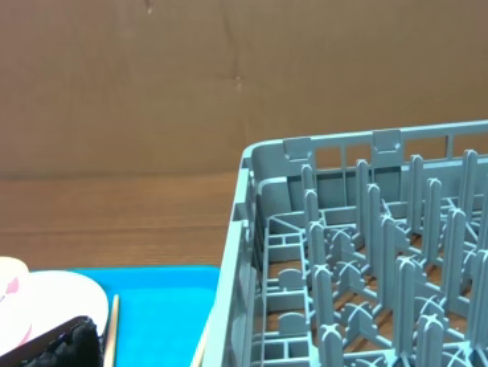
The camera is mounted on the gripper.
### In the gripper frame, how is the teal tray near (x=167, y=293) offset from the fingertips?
left 12.8 centimetres, down 18.7 centimetres and forward 24.7 centimetres

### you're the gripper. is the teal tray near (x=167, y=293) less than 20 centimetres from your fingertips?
nope

